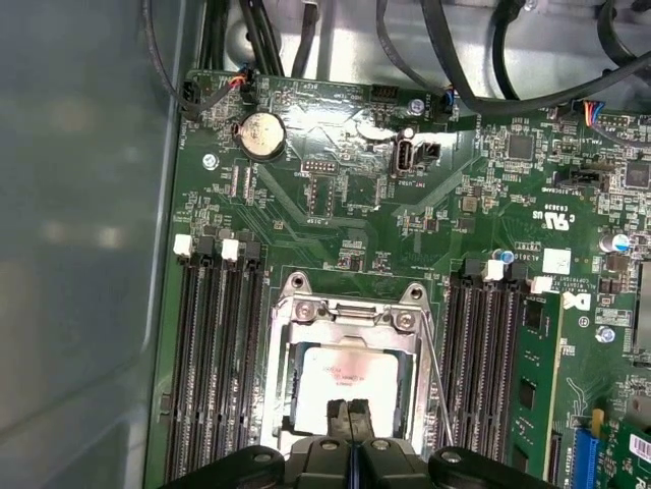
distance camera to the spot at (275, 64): 20.2 cm
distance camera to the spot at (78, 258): 12.5 cm
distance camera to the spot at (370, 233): 19.1 cm
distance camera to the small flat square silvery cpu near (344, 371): 18.2 cm
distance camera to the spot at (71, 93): 11.1 cm
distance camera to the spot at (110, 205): 14.0 cm
